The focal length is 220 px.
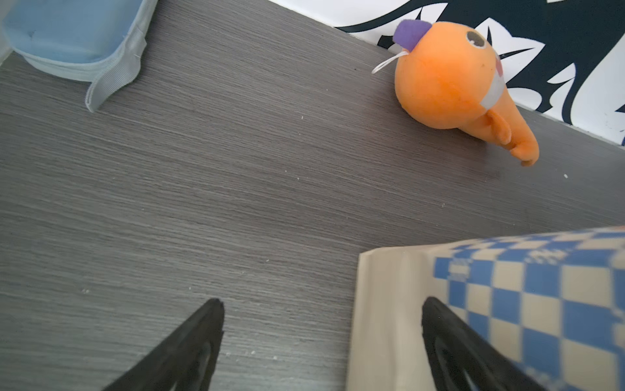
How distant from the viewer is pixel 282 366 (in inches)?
7.04

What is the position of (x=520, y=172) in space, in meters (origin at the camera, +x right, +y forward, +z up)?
(0.306, 0.329, 0.023)

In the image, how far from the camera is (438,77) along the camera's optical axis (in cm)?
22.6

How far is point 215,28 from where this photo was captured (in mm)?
267

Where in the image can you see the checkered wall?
[541, 287]

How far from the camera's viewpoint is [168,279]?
0.582ft

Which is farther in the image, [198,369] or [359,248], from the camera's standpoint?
[359,248]

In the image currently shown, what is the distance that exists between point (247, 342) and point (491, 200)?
33.0 cm

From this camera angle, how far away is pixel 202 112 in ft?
0.751

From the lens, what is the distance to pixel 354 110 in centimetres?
28.3

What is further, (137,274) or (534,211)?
(534,211)

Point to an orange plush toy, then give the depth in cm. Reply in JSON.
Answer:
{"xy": [446, 81], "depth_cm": 22.5}

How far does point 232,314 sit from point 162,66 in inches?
9.67

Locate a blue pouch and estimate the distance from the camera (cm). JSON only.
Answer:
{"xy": [67, 30], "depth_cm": 18.4}

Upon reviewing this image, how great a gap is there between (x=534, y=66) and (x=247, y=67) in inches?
17.92

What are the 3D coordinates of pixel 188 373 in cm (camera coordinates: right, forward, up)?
(-4.7, 7.8, -6.2)

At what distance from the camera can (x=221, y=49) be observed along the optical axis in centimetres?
26.0

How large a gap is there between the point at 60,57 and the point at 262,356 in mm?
285

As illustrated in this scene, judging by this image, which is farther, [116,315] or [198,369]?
[116,315]

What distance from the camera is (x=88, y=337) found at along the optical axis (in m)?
0.155
